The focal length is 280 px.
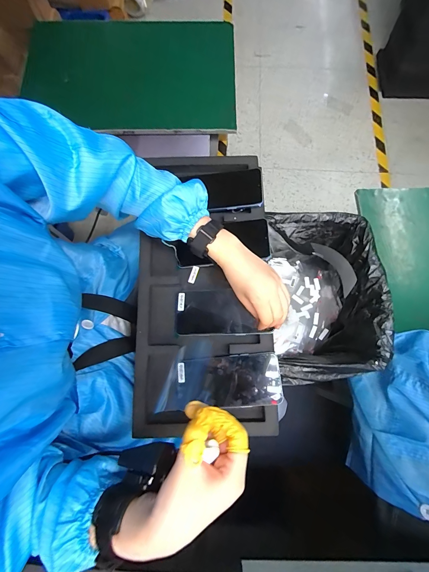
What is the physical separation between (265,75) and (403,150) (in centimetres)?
78.4

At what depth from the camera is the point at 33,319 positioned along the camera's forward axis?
0.285 metres

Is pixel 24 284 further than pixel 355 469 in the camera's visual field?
No

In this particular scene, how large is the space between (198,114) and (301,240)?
487mm

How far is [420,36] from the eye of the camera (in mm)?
1115

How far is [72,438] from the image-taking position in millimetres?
433

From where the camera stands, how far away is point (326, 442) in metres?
0.945

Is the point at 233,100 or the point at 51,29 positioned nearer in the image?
the point at 233,100

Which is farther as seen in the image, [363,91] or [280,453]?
[363,91]

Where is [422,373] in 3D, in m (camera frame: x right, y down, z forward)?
(0.356, 0.149, 0.474)

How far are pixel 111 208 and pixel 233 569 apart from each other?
1.582ft

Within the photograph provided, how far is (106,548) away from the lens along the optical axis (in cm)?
24.7

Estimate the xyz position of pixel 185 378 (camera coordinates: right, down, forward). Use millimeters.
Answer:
(-47, 150, 449)

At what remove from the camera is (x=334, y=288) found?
679 mm

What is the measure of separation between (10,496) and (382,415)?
1.989 ft

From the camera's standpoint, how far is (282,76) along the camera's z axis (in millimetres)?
1419

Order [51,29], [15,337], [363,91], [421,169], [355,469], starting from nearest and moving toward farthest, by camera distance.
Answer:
1. [15,337]
2. [355,469]
3. [51,29]
4. [421,169]
5. [363,91]

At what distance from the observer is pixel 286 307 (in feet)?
1.323

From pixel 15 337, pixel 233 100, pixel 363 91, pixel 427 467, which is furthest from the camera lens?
pixel 363 91

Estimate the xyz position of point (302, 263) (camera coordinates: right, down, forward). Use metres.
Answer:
(0.237, -0.062, 0.750)

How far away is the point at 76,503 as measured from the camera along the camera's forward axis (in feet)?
0.900

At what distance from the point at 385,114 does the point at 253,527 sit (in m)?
1.775

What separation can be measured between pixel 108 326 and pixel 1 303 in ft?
0.800
